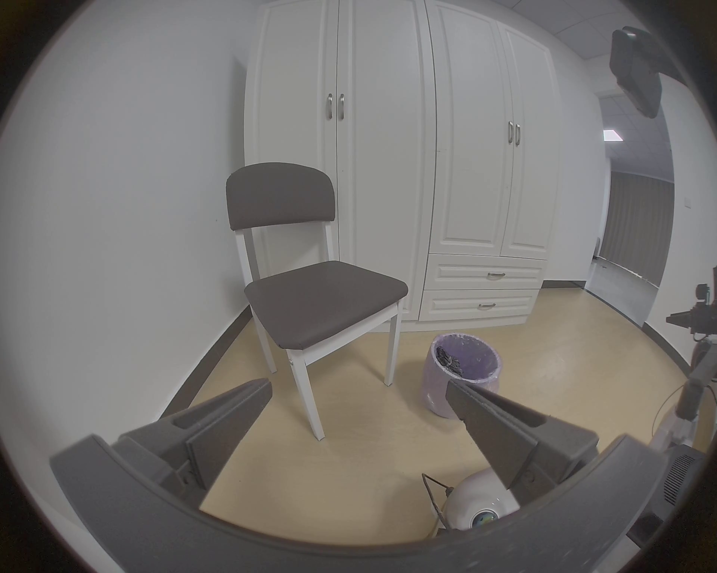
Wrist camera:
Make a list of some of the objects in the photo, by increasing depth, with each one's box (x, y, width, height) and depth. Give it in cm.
- brown chair: [226, 163, 182, 277]; 41.0 cm
- black crumpled item: [435, 346, 28, 32]; 54.7 cm
- purple trash can: [422, 333, 80, 86]; 55.5 cm

